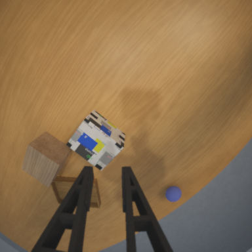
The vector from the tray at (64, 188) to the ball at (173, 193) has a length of twenty-one centimetres.
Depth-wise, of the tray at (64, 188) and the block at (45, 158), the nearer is the block.
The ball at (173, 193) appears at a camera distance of twenty-five centimetres.
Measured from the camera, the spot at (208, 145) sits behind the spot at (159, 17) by six centimetres.
